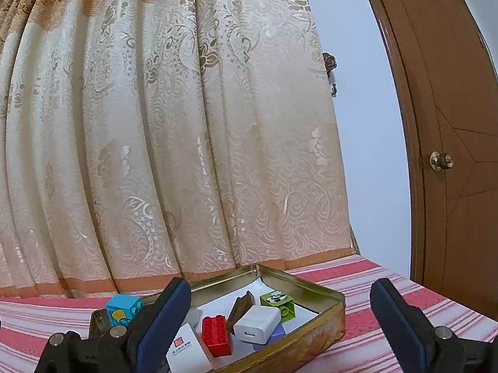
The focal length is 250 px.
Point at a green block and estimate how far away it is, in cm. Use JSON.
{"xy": [278, 302], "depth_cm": 30.1}
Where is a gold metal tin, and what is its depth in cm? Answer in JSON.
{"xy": [269, 364], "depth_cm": 19.2}
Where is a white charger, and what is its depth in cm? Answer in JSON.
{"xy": [257, 324], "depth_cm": 24.1}
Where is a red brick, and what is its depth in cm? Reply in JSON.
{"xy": [216, 336], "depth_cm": 25.2}
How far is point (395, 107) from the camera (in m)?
0.597
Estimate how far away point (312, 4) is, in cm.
50.5
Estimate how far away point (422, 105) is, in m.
0.620
